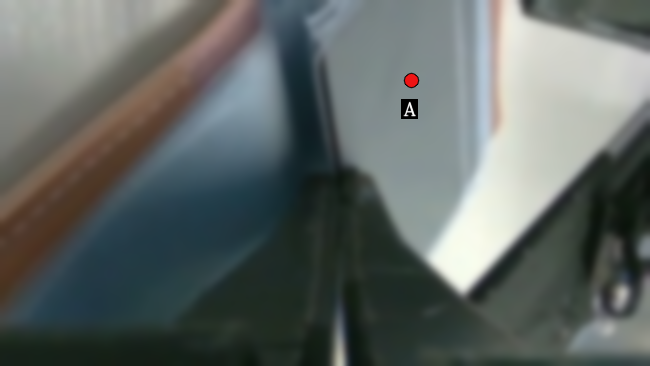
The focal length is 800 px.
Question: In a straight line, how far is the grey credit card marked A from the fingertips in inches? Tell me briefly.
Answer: The grey credit card marked A sits 1.3 inches from the gripper's fingertips.

